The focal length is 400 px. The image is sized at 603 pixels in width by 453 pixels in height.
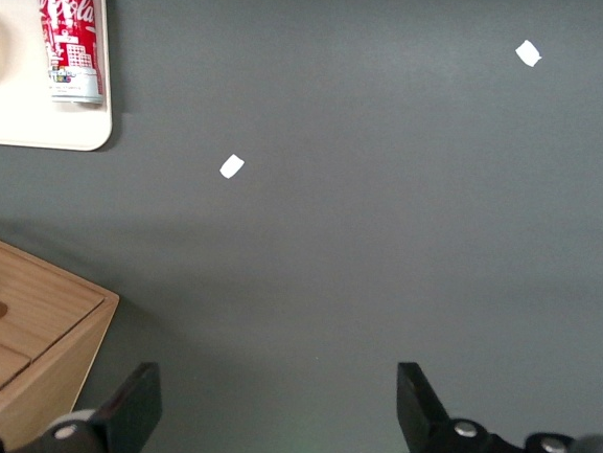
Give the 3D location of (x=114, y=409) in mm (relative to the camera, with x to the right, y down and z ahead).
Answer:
(-51, 50, 107)

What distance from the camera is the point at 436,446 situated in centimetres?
8.9

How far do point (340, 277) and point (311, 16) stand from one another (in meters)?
0.323

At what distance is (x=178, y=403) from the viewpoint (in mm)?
587

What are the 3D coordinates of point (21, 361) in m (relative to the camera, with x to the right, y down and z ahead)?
(-0.264, 0.127, 0.373)

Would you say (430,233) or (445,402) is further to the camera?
(445,402)

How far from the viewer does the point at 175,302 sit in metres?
0.549

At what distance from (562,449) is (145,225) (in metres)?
0.510

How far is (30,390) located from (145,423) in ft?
1.075

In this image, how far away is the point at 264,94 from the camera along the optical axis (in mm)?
485

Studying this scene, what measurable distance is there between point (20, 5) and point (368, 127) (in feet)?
1.407

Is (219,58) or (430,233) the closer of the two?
(219,58)

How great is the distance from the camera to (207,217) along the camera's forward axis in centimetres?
52.0

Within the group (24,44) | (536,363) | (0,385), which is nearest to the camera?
(0,385)

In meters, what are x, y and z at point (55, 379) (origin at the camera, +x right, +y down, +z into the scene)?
(-0.263, 0.164, 0.424)

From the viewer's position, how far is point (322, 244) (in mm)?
530

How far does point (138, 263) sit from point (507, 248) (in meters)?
0.491

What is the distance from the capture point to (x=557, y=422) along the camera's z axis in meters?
0.600

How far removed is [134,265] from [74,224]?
0.302 ft

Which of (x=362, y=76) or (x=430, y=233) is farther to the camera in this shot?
(x=430, y=233)

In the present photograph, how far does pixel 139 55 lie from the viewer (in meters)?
0.476

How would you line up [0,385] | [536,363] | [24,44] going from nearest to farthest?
1. [0,385]
2. [24,44]
3. [536,363]

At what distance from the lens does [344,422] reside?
597 millimetres
